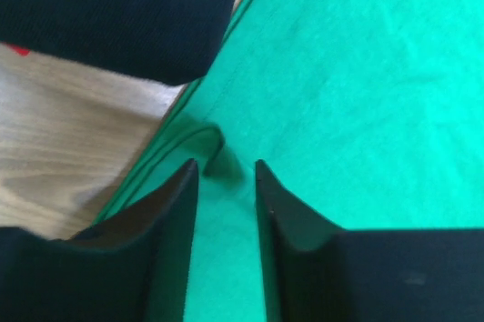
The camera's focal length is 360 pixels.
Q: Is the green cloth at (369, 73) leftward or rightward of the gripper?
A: right
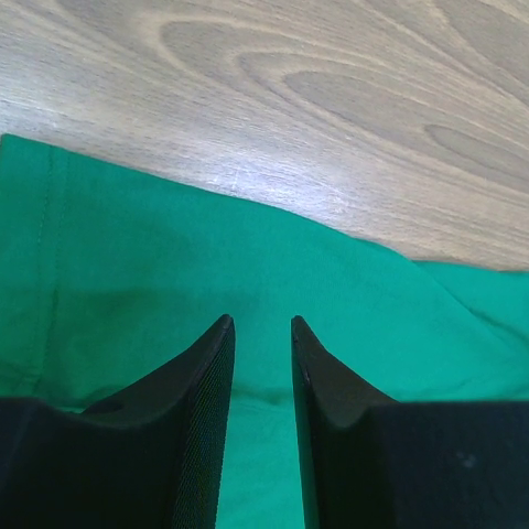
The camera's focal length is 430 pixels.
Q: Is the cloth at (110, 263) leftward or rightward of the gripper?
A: left
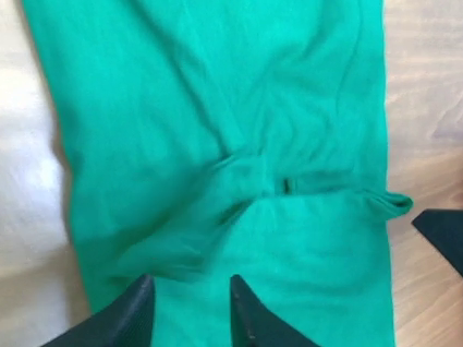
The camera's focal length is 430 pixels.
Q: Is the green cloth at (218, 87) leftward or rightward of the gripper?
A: right
